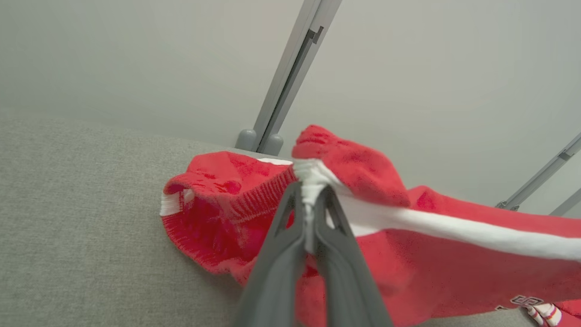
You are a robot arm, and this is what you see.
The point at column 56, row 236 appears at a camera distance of 21.1 cm.
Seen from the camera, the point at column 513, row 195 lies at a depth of 108.7 cm.
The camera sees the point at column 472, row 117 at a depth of 79.5 cm.
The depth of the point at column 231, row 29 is 54.2 cm.
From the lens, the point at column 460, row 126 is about 80.7 cm away.
